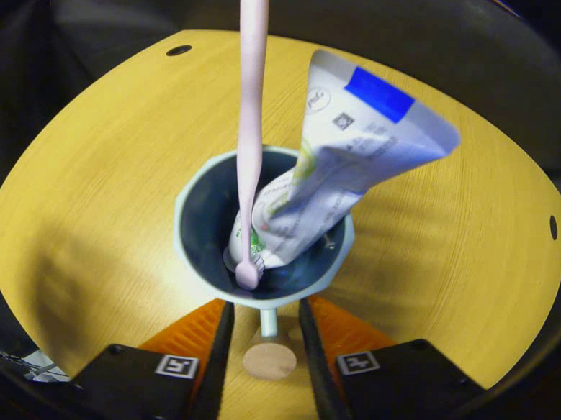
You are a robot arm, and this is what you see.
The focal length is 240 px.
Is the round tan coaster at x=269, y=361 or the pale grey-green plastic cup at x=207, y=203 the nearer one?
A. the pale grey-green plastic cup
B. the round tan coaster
B.

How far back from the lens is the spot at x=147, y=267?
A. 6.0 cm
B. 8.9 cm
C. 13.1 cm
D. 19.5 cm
D.

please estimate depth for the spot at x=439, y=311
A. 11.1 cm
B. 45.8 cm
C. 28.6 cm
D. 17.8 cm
D.

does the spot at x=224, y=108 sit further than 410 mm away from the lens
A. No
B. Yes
A.

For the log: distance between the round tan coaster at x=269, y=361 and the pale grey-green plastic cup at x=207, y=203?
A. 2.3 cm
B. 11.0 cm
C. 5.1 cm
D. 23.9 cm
B.

